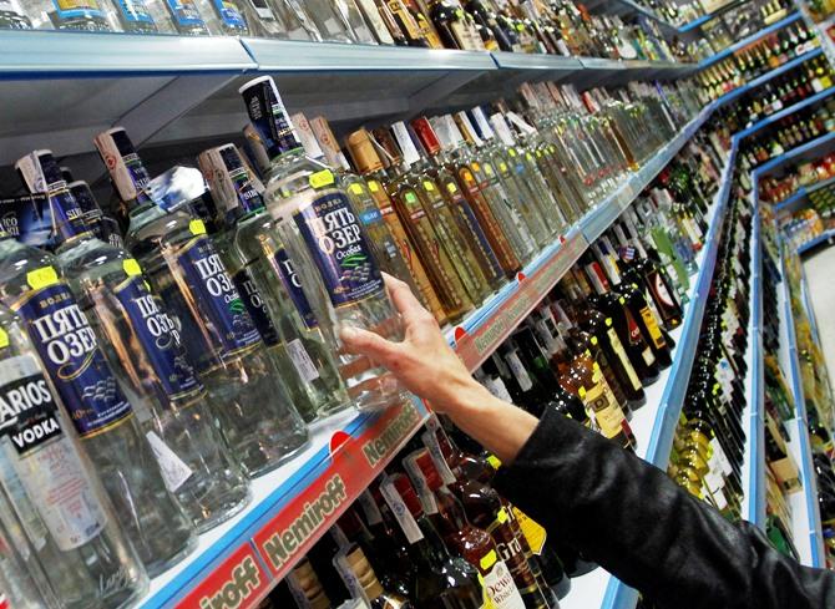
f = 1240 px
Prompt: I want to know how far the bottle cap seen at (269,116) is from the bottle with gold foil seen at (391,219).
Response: 0.311 m

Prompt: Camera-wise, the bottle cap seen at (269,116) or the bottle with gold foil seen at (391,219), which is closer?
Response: the bottle cap

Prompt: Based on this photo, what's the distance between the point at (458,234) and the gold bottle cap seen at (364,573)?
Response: 0.516 m

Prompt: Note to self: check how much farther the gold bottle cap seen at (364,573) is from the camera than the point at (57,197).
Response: 0.171 m

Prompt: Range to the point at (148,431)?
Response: 0.972 m

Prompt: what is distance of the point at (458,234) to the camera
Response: 1.538 m

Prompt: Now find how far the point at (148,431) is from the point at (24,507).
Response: 0.133 m

